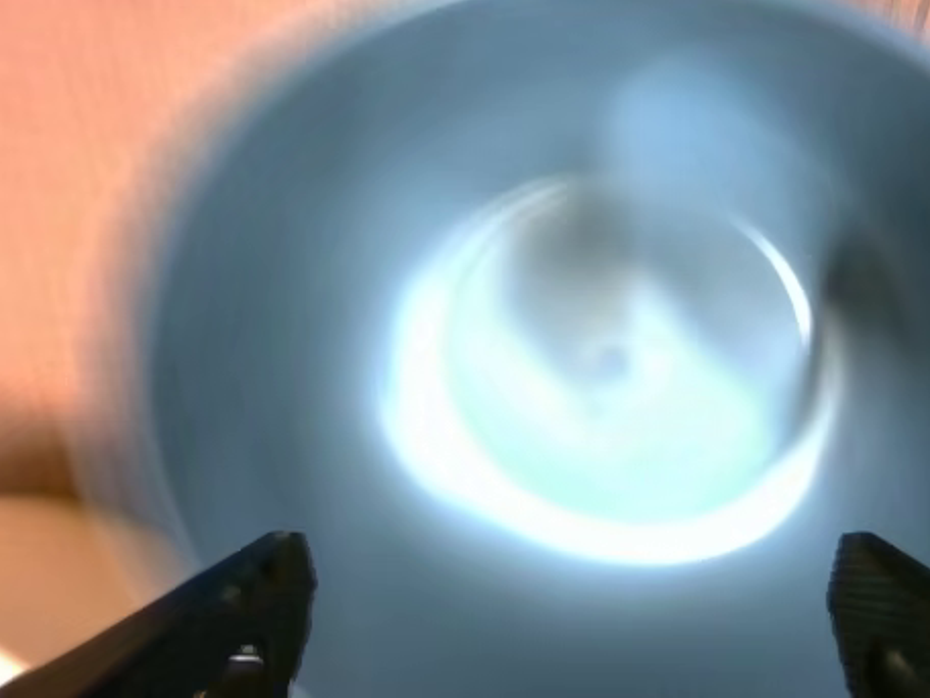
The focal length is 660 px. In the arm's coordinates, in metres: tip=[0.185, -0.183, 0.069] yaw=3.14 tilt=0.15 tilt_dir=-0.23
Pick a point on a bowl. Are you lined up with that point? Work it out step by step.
Bowl: at (645, 298)
Going straight down, the gripper lands at: (605, 352)
Offset right in the picture ≈ 0.009 m
Offset up in the picture ≈ 0.015 m
Picture right, in the arm's axes = (cos(yaw), sin(yaw)) = (cos(3.14), sin(3.14)) = (-1.000, 0.002)
Picture up, in the arm's axes = (-sin(yaw), cos(yaw)) = (-0.002, -1.000)
Move = offset right · picture right + offset up · picture up = 0.009 · (-1.000, 0.002) + 0.015 · (-0.002, -1.000) = (-0.009, -0.015) m
Target = tip + move = (0.185, -0.183) + (-0.009, -0.015) = (0.176, -0.198) m
Length of the move = √((-0.009)² + (-0.015)²) = 0.017 m
Lined up (within 0.02 m)? 0.017 < 0.02, so yes
